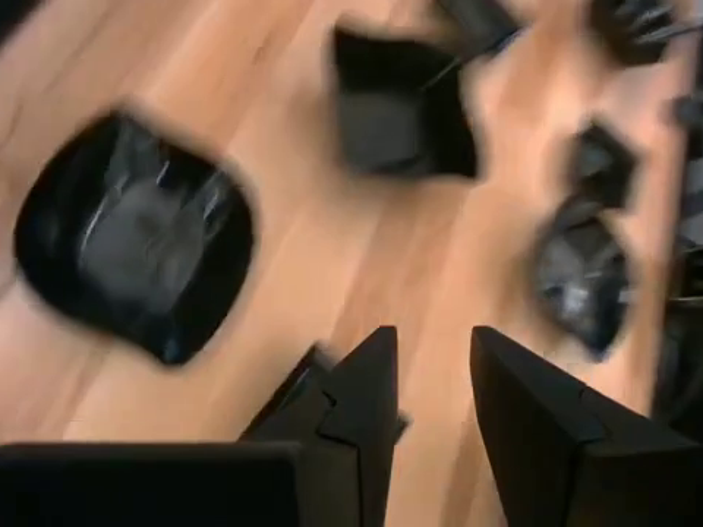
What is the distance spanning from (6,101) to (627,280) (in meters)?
0.345

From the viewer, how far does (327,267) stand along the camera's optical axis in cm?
24.8

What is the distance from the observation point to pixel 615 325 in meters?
0.282

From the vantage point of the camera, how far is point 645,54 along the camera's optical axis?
35.6 cm

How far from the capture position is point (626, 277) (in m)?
0.296

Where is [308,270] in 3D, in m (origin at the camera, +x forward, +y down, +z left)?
(0.244, 0.003, 0.021)

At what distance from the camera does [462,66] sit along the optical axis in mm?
272

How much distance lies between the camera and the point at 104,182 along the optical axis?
19.3cm

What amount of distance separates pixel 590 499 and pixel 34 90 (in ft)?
0.828

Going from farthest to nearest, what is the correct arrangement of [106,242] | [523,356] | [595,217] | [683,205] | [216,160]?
1. [683,205]
2. [595,217]
3. [216,160]
4. [106,242]
5. [523,356]

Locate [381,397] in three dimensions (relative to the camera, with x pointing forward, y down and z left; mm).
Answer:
(74, 21, -5)

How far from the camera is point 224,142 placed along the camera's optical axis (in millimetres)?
242

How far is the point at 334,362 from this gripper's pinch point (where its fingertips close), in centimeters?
13.6

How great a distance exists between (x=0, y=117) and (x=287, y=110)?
12.3 cm

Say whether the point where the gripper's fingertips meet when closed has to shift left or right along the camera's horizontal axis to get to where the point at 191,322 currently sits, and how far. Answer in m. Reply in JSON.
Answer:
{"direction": "left", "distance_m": 0.084}

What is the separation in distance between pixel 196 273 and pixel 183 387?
0.052 m

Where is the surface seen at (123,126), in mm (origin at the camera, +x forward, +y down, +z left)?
(200, -55, 91)

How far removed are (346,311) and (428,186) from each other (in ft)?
0.305

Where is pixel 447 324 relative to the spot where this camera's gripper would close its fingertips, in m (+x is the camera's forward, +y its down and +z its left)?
(0.160, 0.015, -0.035)

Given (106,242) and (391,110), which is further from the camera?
(391,110)

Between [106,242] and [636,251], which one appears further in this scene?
[636,251]

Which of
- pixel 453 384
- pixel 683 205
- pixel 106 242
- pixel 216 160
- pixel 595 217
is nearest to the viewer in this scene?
pixel 106 242

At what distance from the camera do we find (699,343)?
31.1cm

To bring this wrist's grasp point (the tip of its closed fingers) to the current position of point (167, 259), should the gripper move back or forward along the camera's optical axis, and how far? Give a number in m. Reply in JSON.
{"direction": "forward", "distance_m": 0.091}

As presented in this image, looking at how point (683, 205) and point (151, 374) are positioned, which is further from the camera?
point (683, 205)

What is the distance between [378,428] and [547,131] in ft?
1.047

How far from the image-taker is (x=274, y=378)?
0.744 feet
